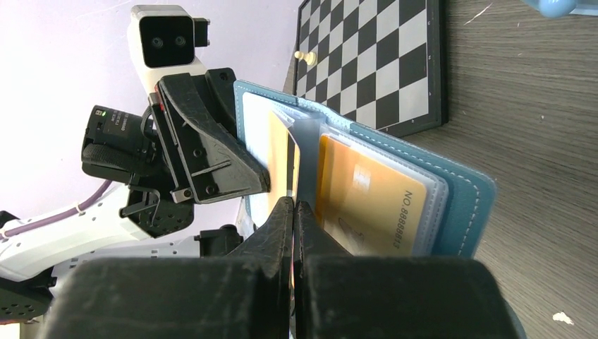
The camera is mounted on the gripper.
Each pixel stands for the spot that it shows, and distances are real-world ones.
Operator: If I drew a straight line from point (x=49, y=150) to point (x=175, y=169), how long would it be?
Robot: 0.562 meters
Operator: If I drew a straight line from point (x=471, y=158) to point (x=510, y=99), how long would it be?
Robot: 0.053 meters
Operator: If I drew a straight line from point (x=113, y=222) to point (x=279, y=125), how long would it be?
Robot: 0.289 meters
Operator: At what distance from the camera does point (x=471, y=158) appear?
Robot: 0.255 meters
